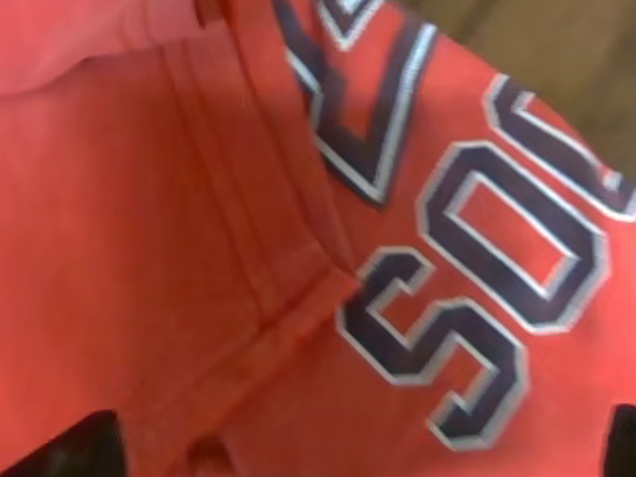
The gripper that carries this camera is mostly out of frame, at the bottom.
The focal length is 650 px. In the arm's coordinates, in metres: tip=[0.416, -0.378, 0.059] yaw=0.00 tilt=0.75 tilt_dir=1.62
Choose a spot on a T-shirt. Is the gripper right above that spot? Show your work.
T-shirt: at (142, 185)
Spot straight below the gripper: (370, 454)
Gap right in the image ~ -0.057 m
Gap up in the image ~ 0.063 m
Image right, in the arm's axes = (cos(yaw), sin(yaw)) = (cos(0.00), sin(0.00)) = (1.000, 0.000)
Image up, in the arm's axes = (-sin(yaw), cos(yaw)) = (0.000, 1.000)
Move = gap right * image right + gap up * image up = -0.057 * (1.000, 0.000) + 0.063 * (0.000, 1.000) = (-0.057, 0.063) m
Target = tip + move = (0.416, -0.378) + (-0.057, 0.063) = (0.359, -0.315) m
Length of the move = sqrt((-0.057)**2 + 0.063**2) = 0.085 m
Lined up (within 0.02 m)? 0.085 >= 0.02, so no
